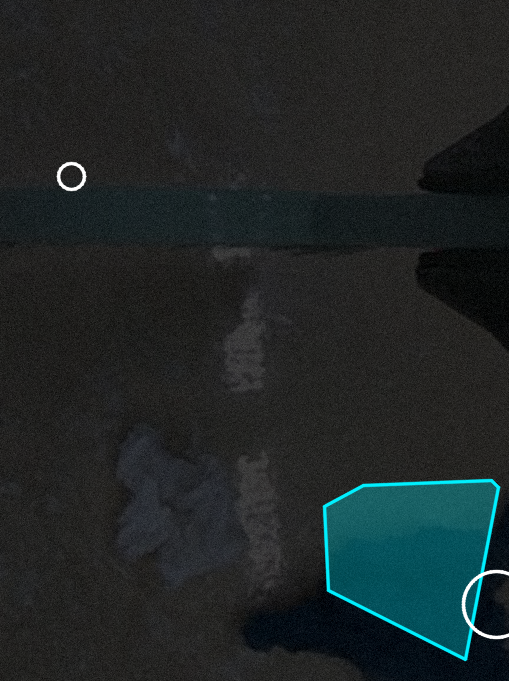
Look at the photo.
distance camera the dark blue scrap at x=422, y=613 322 millimeters.
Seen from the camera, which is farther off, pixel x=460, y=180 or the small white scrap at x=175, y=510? The small white scrap at x=175, y=510.
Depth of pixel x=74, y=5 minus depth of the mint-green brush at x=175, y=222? 156 millimeters.
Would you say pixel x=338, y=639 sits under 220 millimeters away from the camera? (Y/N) N.
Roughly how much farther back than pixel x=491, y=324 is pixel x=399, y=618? 210 millimeters.
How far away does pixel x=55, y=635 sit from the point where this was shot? 296 millimeters.
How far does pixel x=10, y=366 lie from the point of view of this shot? 298 millimeters.
